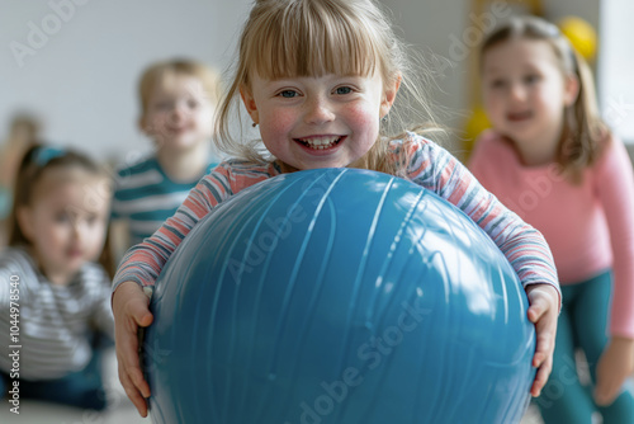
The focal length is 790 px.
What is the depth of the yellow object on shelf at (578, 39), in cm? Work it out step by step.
Edges: (560, 20), (595, 56)
Actual size ≈ 29.0 cm
Size in the image = √((595 − 560)² + (56 − 20)²) = 50 px
Depth = focal length × actual size / size in the image = 790 × 29.0 / 50 = 458.2 cm
